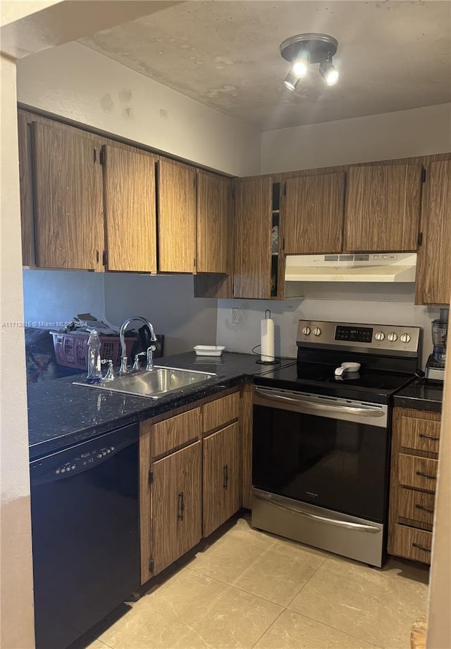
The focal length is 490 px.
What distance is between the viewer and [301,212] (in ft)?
9.67

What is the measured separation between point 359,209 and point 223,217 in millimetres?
860

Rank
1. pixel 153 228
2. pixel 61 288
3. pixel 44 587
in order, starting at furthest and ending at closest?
pixel 61 288, pixel 153 228, pixel 44 587

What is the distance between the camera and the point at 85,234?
216 centimetres

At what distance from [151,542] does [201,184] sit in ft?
6.51

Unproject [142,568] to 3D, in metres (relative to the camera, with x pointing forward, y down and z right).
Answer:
(2.15, 1.08, -0.37)

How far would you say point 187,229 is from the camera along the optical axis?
282 cm

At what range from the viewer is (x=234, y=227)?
3.21 metres

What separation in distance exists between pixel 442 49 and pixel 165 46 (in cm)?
121

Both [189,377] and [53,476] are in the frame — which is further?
[189,377]

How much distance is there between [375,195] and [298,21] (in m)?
1.07

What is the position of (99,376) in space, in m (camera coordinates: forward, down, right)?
(2.57, 0.28, -0.67)

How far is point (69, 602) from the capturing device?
179 cm

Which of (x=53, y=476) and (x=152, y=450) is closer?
(x=53, y=476)

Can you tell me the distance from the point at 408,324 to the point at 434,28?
1552 mm

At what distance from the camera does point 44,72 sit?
1.96m

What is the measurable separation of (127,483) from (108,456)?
189mm

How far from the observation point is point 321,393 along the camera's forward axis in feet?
8.27

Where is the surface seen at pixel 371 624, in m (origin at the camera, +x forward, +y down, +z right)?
(2.08, 1.28, 0.62)

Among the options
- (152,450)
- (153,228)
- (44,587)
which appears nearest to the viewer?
(44,587)

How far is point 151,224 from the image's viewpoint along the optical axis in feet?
8.39

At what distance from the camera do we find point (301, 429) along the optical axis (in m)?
2.61
